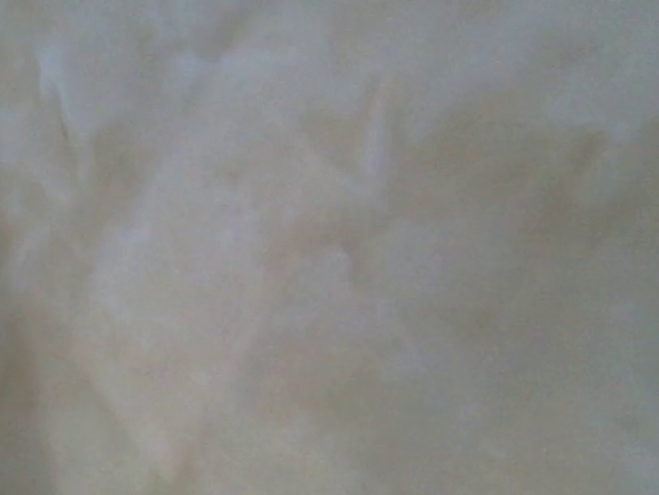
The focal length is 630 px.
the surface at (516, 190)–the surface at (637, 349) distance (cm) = 3.4
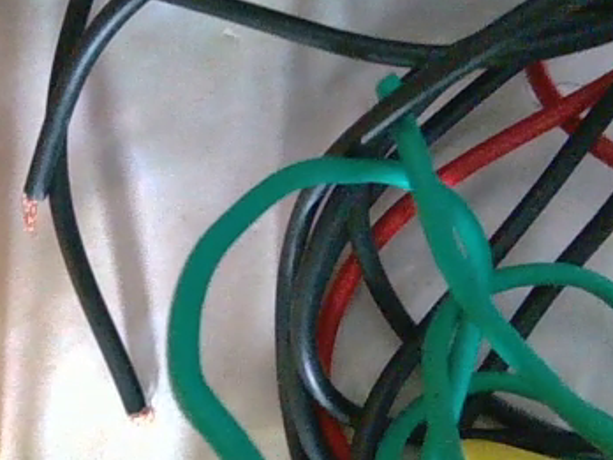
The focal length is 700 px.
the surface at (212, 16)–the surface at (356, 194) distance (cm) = 4.3
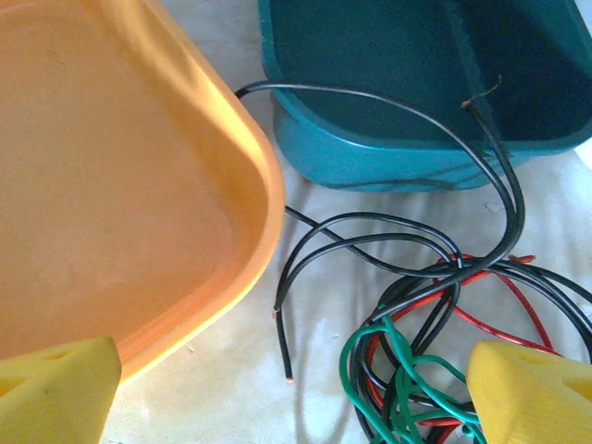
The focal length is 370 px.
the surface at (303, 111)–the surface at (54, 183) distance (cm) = 13.3
